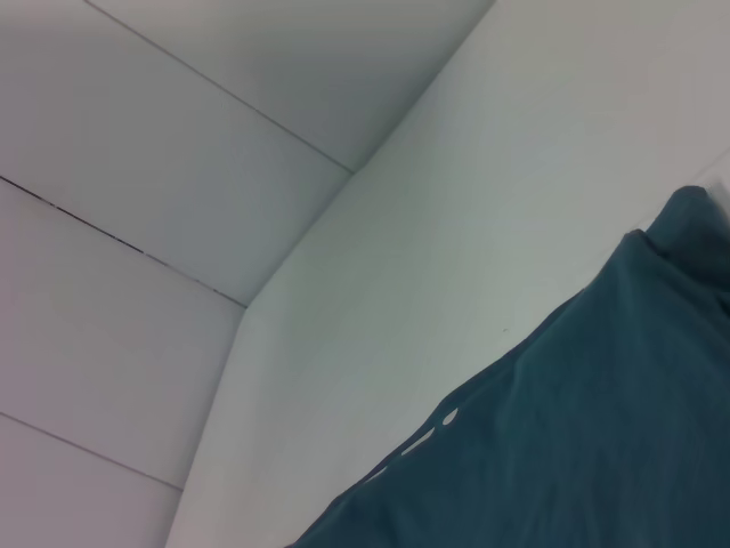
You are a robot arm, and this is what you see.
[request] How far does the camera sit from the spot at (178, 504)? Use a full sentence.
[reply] Seen from the camera, the spot at (178, 504) lies at a depth of 1034 millimeters.
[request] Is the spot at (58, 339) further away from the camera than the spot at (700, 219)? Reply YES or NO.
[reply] YES.
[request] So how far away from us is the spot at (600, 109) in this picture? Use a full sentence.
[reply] The distance between the lens and the spot at (600, 109) is 513 millimeters.
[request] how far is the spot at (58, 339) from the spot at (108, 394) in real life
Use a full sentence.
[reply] The Euclidean distance from the spot at (108, 394) to the spot at (58, 339) measures 116 millimeters.
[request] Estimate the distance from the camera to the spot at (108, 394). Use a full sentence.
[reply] The distance from the camera to the spot at (108, 394) is 1081 millimeters.
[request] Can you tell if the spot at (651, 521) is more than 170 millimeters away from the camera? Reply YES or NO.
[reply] YES.
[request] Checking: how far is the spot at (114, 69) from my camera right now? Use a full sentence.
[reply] From the lens, the spot at (114, 69) is about 990 millimeters away.
